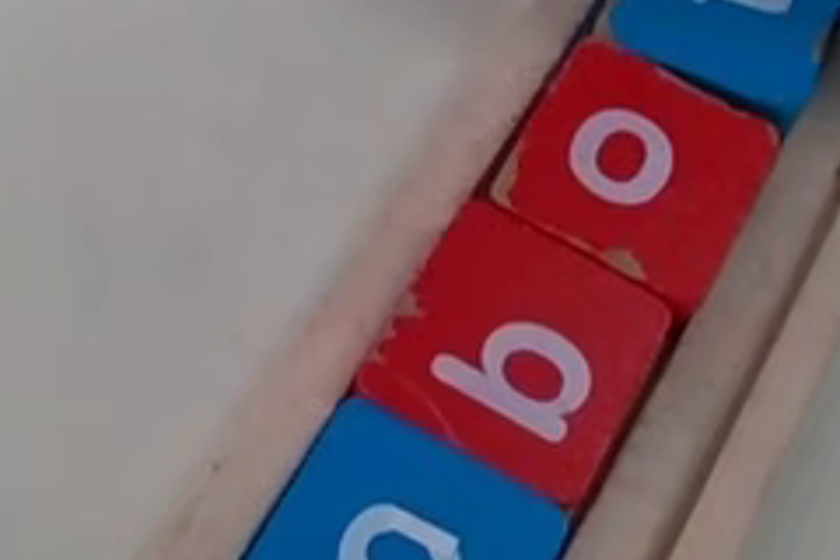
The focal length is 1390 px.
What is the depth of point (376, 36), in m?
0.19
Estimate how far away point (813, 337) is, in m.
0.18
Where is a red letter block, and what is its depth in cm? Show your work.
Position in the image: (519, 351)
Edge pixels: (412, 292), (633, 413)
Apparent size = sqrt((633 - 412)^2 + (413 - 292)^2) = 252 px
Actual size: about 3.0 cm
Distance = focal length * actual size / apparent size = 1390 * 3.0 / 252 = 16.5 cm
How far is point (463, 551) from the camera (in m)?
0.16
